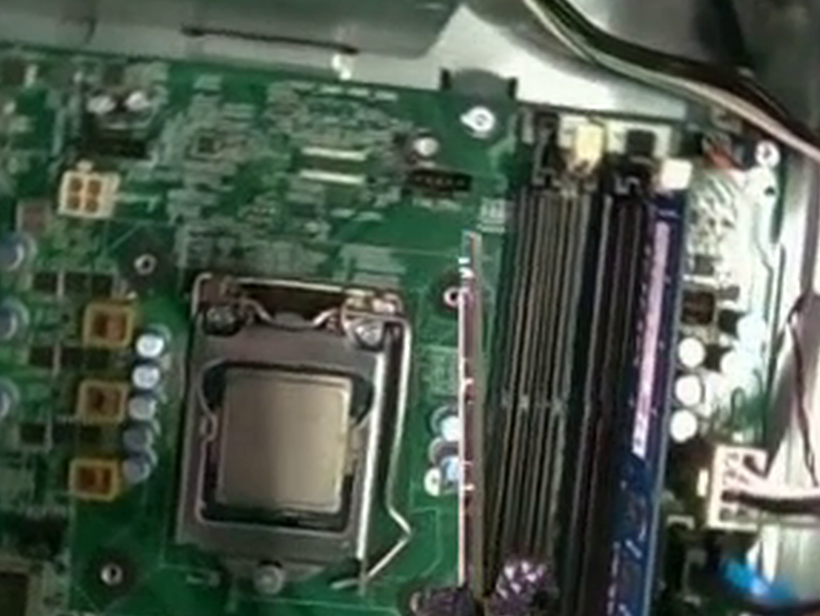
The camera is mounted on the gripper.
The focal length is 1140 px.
Q1. Sanity check: how long is the processor socket near (293, 362) really in centimetres? Return JSON.
A1. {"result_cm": 7}

Q2. distance camera the processor socket near (293, 362)
Give it in centimetres. Return JSON.
A2. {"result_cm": 27}

Q3. Jaw opening for the processor socket near (293, 362) in centimetres? Return JSON.
A3. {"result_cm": 5}

